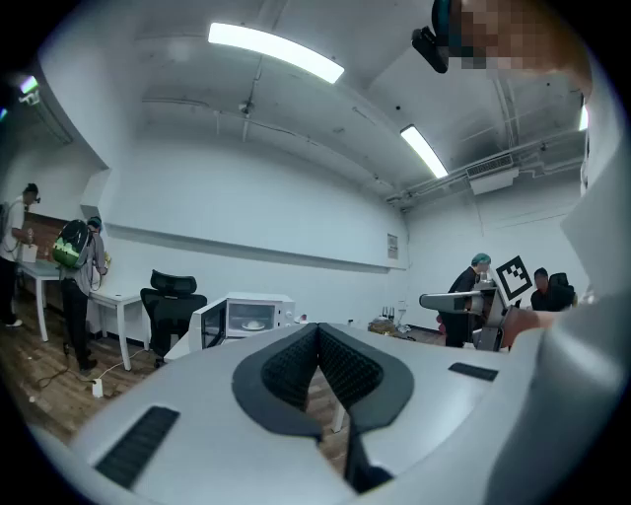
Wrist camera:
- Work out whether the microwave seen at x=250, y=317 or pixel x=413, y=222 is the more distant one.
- Pixel x=413, y=222
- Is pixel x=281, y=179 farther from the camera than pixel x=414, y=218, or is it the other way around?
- Pixel x=414, y=218
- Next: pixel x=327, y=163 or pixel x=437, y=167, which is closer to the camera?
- Pixel x=437, y=167
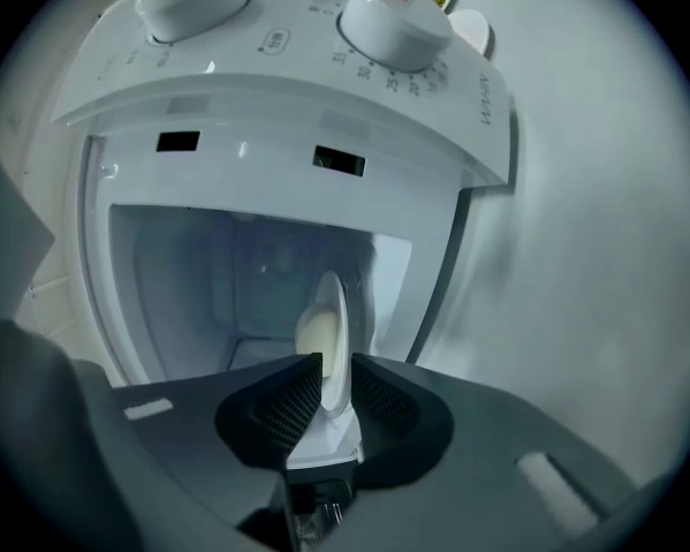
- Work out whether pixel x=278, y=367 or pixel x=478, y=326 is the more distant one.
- Pixel x=478, y=326
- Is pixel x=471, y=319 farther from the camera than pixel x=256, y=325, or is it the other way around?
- Pixel x=256, y=325
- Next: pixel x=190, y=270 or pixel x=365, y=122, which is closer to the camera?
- Pixel x=365, y=122
